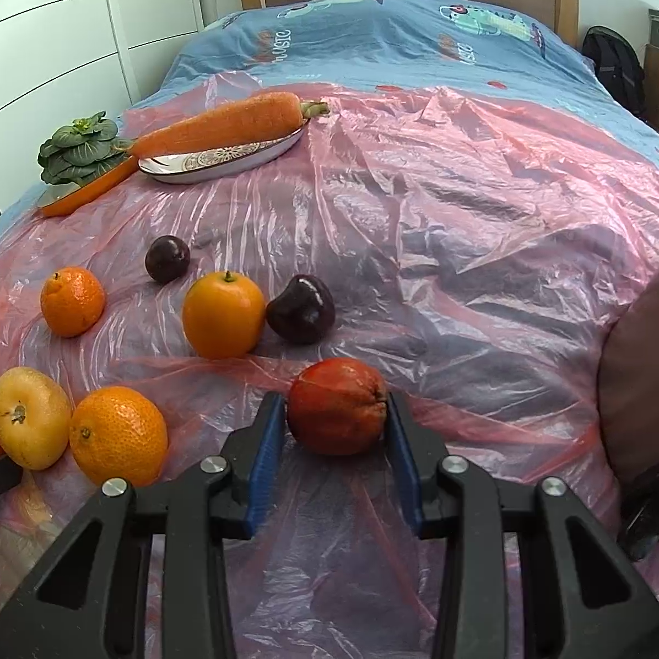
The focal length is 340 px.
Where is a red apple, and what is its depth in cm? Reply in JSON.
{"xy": [338, 399], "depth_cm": 10.4}
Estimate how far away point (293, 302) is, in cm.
13.9
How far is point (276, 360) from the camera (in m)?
0.139
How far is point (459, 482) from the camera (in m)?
0.070
